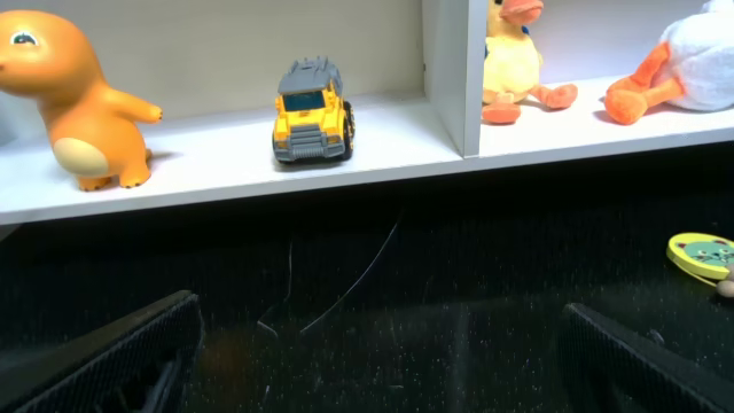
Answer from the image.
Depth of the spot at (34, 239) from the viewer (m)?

~0.449 meters

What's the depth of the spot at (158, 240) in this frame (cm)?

~41.5 centimeters

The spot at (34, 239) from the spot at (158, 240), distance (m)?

~0.174 meters

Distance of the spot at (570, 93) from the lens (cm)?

~33.4 centimeters

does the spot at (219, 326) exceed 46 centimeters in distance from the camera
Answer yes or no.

no

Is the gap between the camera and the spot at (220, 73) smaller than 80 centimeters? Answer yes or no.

yes

